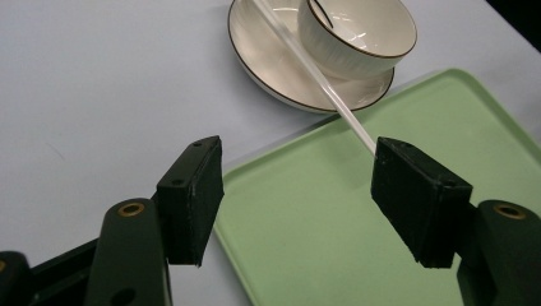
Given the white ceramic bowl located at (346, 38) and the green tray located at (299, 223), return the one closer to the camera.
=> the green tray
